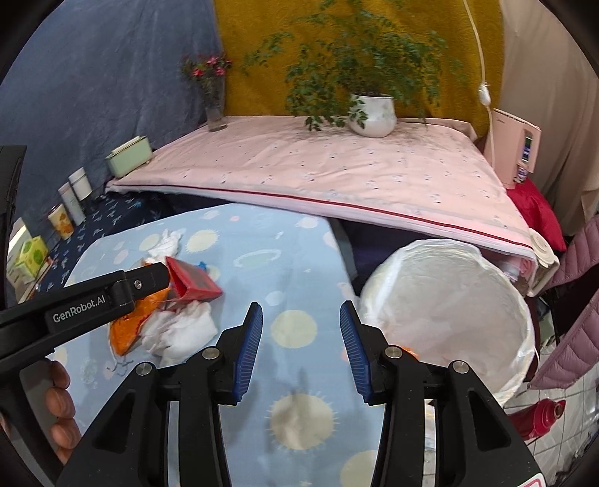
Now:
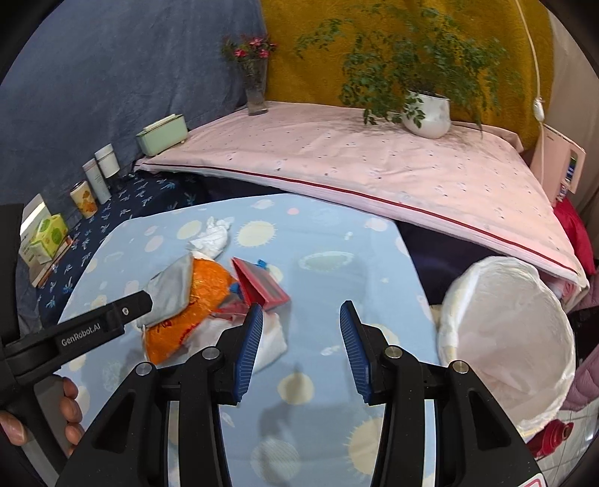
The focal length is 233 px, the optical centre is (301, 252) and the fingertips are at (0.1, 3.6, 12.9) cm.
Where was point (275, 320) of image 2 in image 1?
[208, 310]
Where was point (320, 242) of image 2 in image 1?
[254, 243]
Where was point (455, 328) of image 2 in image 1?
[372, 309]
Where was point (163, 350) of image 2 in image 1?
[124, 340]
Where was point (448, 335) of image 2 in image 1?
[365, 315]
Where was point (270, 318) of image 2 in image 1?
[201, 306]
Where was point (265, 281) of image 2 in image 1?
[198, 278]
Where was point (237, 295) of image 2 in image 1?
[177, 290]
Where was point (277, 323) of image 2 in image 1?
[209, 312]
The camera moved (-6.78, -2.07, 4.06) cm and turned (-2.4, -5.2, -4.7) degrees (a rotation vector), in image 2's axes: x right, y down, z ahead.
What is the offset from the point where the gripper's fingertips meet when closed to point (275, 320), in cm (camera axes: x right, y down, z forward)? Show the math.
Same point in image 1: (208, 310)
Lens distortion: too large to triangulate
Depth ≈ 21.8 cm
Right of the camera ≈ -2.5 cm
Down from the camera ≈ 6.7 cm
From the fingertips = (right, down, depth) - fingertips = (-2.5, 6.7, 21.8) - (0.1, 3.6, 12.9) = (-2.6, 3.1, 8.9) cm
If I closed now, would that point be between the fingertips? no
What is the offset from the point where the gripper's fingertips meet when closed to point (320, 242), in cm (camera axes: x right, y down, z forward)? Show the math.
Same point in image 1: (254, 243)
Lens distortion: small
With the camera's turn undone = (254, 243) rotated by (2.4, 5.2, 4.7) degrees = (277, 230)
Parallax in x = 277 - 320 = -43 px
Pixels from centre = 277 - 301 = -24 px
Depth = (focal length × move right - pixels from centre × move ahead) / parallax = (233 × (-6.78) - (-24) × 4.06) / (-43) = (-1579.74 - (-97.44)) / (-43) = -1482.3 / (-43) = 34.5 cm
Right of the camera ≈ 2.9 cm
Down from the camera ≈ -1.3 cm
From the fingertips = (right, down, depth) - fingertips = (2.9, -1.3, 34.5) - (0.1, 3.6, 12.9) = (2.8, -4.9, 21.6) cm
If I closed now, would that point be between the fingertips? no
